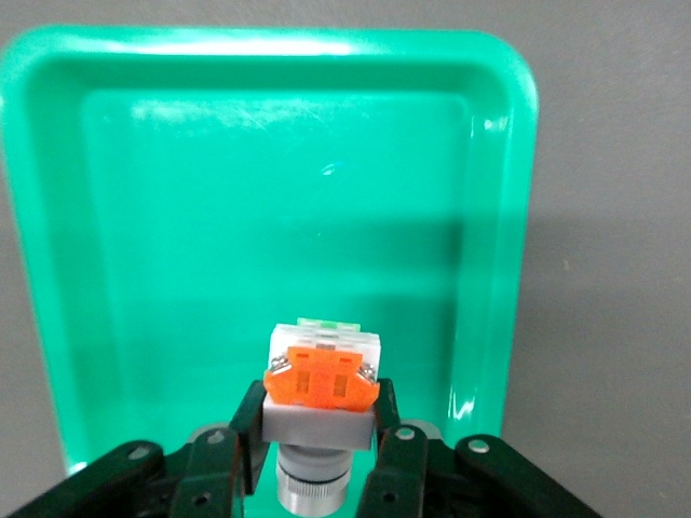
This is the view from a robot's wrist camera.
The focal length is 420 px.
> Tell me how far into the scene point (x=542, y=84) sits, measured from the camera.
227 millimetres
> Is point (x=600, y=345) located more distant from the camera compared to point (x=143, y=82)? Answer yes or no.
yes
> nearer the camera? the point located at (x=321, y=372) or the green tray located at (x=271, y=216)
the point located at (x=321, y=372)
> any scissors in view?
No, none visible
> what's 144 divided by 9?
144 divided by 9 is 16.
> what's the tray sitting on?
A grey surface
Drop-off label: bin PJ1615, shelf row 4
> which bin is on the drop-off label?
PJ1615
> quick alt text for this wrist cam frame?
Gripper holding a part over a tray
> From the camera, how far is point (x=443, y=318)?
260 millimetres
